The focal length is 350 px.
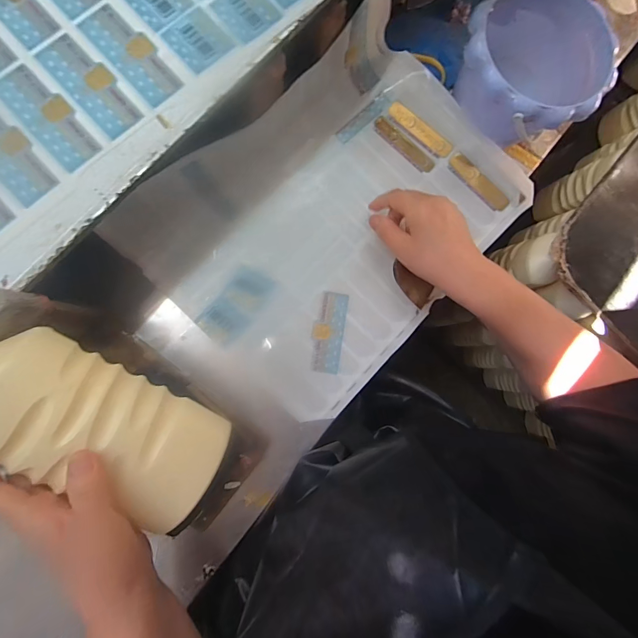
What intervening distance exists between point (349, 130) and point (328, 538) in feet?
1.455

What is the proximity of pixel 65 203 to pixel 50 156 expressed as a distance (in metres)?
0.040

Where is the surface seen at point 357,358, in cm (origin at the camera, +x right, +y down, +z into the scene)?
(4.6, 4.7, 42.2)

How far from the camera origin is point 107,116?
0.955 ft

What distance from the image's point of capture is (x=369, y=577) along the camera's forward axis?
0.792 ft

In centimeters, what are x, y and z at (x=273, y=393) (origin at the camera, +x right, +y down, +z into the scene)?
(-5.2, 8.6, 40.4)

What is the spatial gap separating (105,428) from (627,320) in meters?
0.583

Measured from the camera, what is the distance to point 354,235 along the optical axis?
43.4cm

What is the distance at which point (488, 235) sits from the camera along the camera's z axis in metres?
0.462

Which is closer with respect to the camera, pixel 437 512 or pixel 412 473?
pixel 437 512

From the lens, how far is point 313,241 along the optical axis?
0.426 m

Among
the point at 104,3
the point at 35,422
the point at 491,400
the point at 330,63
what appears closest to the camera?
the point at 35,422

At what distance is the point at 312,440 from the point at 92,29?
1.426 feet

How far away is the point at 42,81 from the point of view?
0.953ft

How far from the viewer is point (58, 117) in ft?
0.950

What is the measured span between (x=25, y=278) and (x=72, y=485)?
0.163 m

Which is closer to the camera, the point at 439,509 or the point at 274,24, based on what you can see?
the point at 439,509

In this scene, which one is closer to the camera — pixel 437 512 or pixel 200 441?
pixel 437 512

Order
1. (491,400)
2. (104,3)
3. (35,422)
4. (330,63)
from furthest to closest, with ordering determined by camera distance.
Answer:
(491,400), (330,63), (104,3), (35,422)

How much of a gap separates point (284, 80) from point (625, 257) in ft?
1.539

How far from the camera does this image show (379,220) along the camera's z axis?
38.8 cm

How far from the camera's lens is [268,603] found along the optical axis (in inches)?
10.99

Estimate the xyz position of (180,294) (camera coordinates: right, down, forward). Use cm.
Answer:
(-16.0, -2.9, 40.9)
